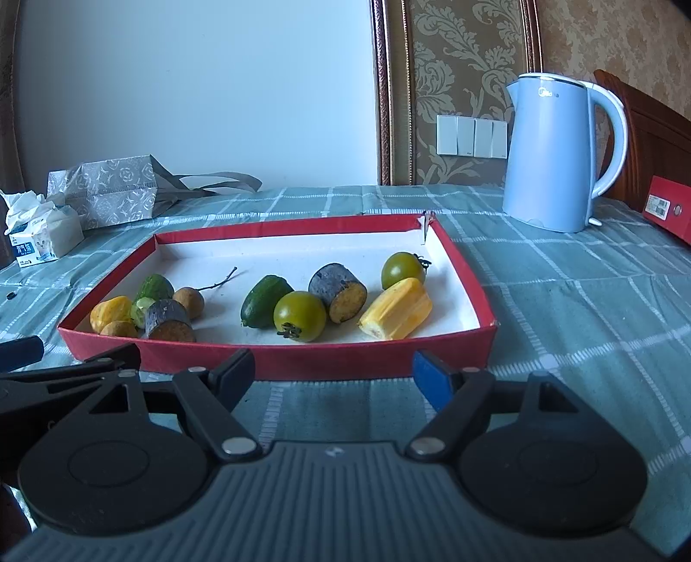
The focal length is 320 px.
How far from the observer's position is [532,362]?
0.595 feet

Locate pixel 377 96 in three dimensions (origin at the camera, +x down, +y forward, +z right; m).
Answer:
(-0.370, 0.591, 0.092)

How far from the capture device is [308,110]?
0.674m

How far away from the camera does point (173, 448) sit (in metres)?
0.051

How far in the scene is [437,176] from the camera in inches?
26.52

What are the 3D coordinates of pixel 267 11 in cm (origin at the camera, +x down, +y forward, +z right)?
(-62.2, 56.1, -15.3)

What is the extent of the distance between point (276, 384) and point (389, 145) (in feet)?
1.925

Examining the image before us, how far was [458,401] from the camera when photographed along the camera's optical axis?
0.072 metres

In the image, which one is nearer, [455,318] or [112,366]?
[112,366]

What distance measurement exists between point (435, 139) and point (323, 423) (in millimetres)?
649

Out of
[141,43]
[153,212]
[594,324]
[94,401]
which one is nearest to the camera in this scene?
[94,401]

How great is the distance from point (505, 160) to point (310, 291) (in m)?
0.654

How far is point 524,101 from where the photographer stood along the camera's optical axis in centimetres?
36.5

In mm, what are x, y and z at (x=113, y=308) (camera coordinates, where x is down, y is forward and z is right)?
(27, 220, -181)

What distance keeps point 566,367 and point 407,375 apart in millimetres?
116

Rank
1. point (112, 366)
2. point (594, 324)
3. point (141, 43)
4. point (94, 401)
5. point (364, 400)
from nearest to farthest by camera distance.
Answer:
point (94, 401) < point (112, 366) < point (364, 400) < point (594, 324) < point (141, 43)

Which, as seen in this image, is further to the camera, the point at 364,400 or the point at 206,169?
the point at 206,169

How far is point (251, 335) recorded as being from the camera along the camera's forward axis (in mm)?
225

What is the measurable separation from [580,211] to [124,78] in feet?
3.553

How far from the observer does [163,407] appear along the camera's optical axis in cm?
7.9

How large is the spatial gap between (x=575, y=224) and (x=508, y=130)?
0.345 m

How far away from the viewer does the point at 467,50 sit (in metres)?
0.535

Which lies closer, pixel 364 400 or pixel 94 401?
pixel 94 401
